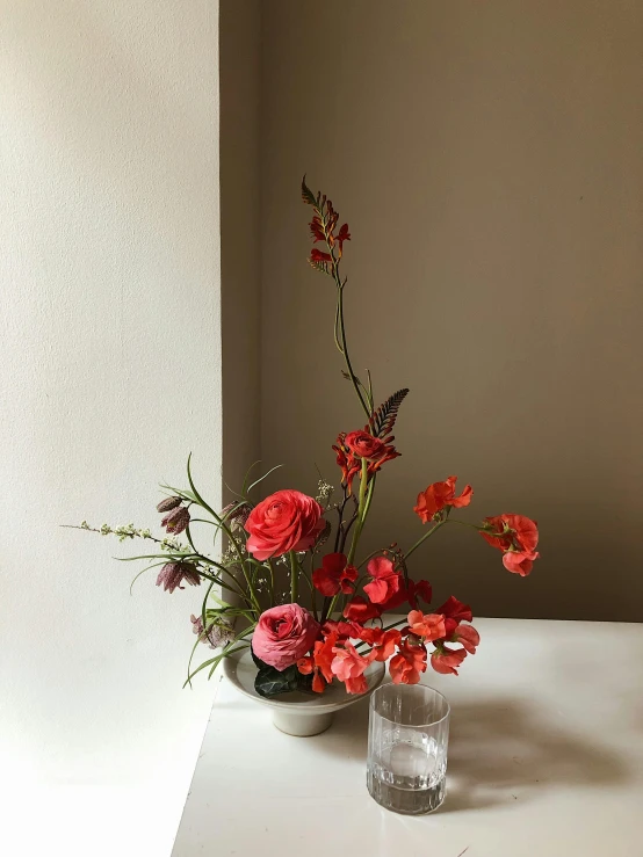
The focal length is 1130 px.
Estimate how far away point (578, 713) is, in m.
1.15
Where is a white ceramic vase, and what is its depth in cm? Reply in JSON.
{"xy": [297, 702], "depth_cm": 105.9}
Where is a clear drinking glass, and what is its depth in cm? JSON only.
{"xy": [407, 748], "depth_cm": 103.6}
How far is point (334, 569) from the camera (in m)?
1.03
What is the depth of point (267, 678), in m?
1.06
